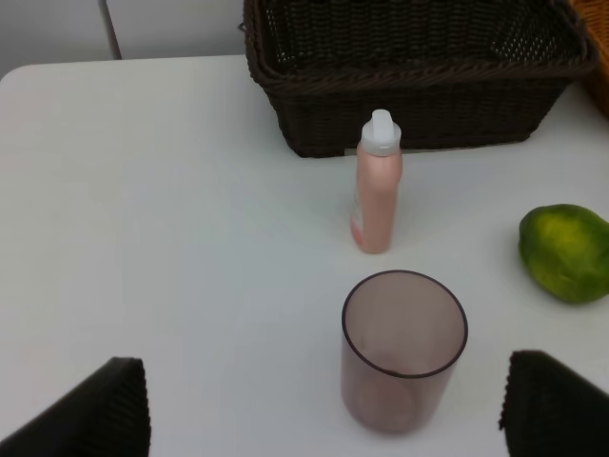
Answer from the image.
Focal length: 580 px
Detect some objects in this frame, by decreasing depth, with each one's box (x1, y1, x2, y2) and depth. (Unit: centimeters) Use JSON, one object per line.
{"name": "dark brown wicker basket", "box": [244, 0, 599, 157], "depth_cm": 46.5}
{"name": "green fruit", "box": [519, 205, 609, 304], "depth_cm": 41.1}
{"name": "pink bottle", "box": [351, 109, 403, 253], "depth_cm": 40.8}
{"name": "translucent purple cup", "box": [341, 270, 468, 433], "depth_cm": 37.7}

